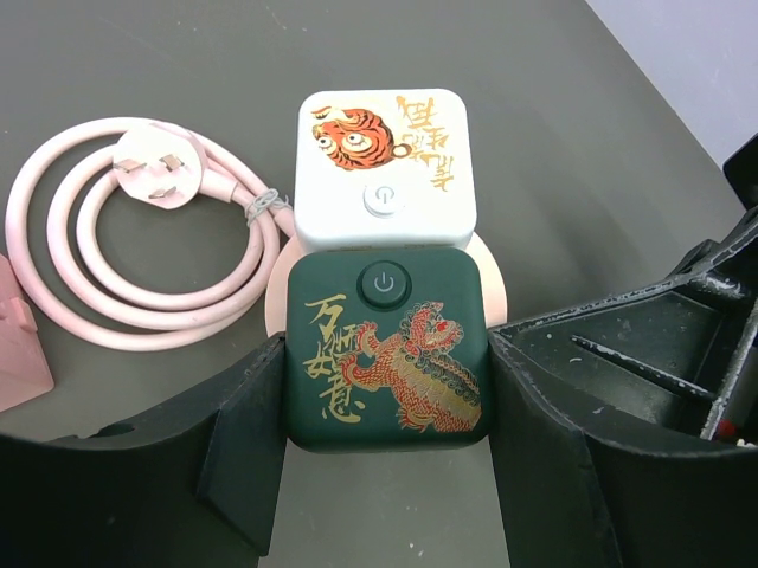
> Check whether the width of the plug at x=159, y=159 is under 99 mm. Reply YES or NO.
YES
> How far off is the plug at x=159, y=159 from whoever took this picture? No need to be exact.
21 cm
